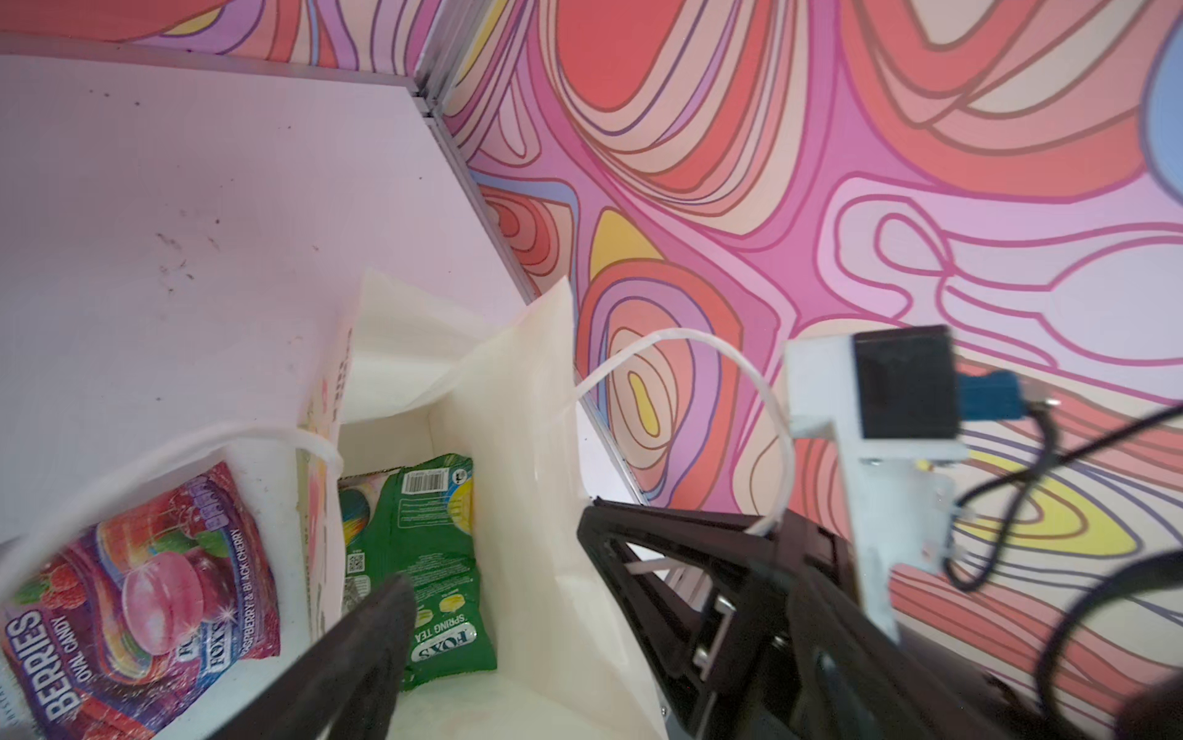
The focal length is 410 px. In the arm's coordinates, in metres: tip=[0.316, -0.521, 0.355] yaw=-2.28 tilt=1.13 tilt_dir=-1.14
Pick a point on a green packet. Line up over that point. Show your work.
Green packet: pixel (416, 533)
Where the gripper would land: (300, 607)
Error right in the image ≈ 0.047 m
Error up in the image ≈ 0.044 m
Image right, in the arm's axes = (cos(yaw), sin(yaw)) = (cos(-2.28), sin(-2.28)) = (-0.651, -0.759)
Image up, in the arm's axes = (-sin(yaw), cos(yaw)) = (0.759, -0.651)
Move = error right · image right + error up · image up = 0.047 · (-0.651, -0.759) + 0.044 · (0.759, -0.651) = (0.003, -0.064) m
New position = tip + move = (0.316, -0.521) + (0.003, -0.064) = (0.319, -0.585) m
Length of the move = √(0.003² + (-0.064)²) = 0.064 m
Already lined up (within 0.02 m)? 0.064 ≥ 0.02, so no
